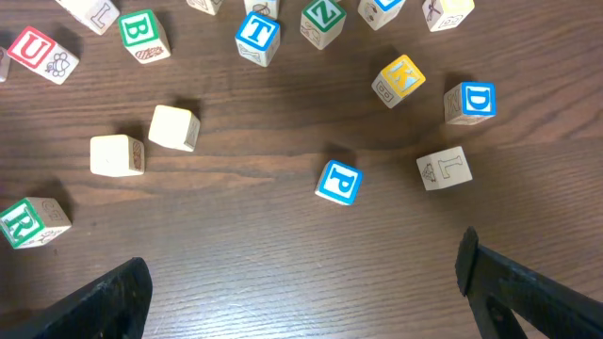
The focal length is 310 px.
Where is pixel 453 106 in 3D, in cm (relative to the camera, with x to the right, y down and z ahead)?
(14.3, -5.6, 28.0)

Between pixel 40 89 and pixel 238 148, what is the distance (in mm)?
191

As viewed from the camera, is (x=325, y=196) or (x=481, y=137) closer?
(x=325, y=196)

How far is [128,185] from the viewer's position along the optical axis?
0.27 meters

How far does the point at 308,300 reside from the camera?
10.48 inches

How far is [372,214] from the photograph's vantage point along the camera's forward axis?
0.918ft

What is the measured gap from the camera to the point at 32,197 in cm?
26.6

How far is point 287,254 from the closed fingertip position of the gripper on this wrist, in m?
0.18

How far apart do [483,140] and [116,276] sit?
0.32 metres

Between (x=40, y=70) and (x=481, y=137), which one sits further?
(x=481, y=137)

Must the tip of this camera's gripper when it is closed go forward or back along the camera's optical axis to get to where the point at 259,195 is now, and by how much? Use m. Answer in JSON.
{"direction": "forward", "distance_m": 0.182}

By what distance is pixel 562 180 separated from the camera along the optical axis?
29.4 cm

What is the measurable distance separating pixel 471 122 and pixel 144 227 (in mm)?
316

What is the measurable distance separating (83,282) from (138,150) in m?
0.12

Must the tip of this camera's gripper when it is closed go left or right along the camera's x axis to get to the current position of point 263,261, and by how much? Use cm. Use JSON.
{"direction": "left", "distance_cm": 3.1}

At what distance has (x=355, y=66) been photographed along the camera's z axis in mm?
299

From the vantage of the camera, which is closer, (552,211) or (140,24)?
(140,24)

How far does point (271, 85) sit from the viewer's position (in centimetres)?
29.1

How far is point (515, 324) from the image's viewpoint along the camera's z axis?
8.1 cm

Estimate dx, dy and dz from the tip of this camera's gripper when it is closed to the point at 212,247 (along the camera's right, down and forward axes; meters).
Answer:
(-0.075, 0.035, 0.173)

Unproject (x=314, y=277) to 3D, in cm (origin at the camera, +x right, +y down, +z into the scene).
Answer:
(1.4, 9.6, 26.9)

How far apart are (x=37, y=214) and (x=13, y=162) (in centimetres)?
7.2

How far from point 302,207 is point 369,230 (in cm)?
6.4

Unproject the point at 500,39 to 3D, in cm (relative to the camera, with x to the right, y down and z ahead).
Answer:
(20.9, -13.3, 31.3)

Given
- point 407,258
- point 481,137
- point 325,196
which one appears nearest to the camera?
point 325,196

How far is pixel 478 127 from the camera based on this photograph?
297 mm

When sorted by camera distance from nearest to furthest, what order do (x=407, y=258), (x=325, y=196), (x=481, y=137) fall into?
1. (x=325, y=196)
2. (x=407, y=258)
3. (x=481, y=137)
